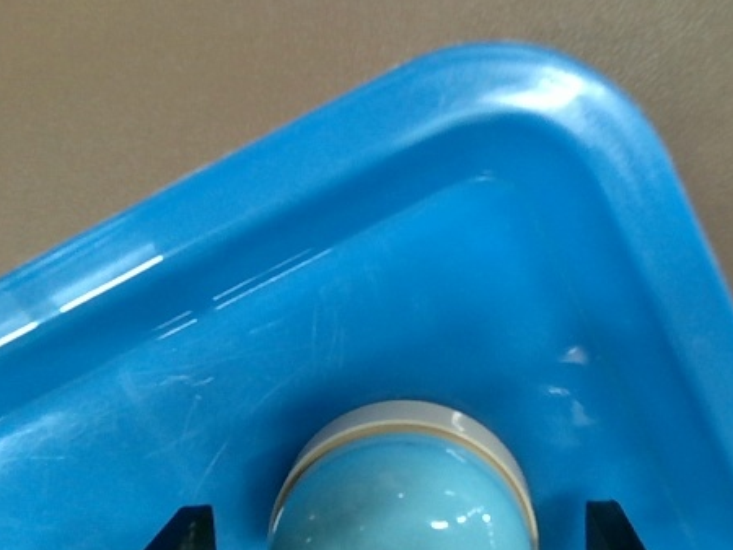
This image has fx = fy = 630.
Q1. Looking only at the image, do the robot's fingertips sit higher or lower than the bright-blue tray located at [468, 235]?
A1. The robot's fingertips are lower in the image.

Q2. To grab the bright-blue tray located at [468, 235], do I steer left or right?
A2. Right, I think.

